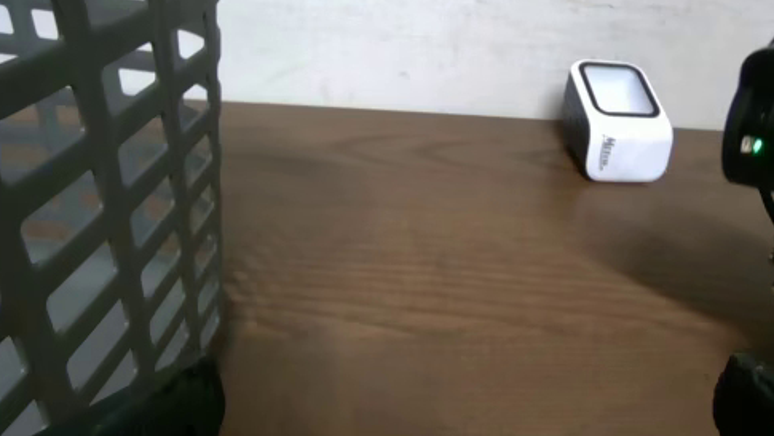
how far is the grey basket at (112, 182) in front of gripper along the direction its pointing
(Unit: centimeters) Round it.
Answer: Counting only the direction the gripper points, the grey basket at (112, 182) is ahead of the jaw tips by 6 cm.
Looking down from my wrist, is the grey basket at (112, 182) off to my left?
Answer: yes
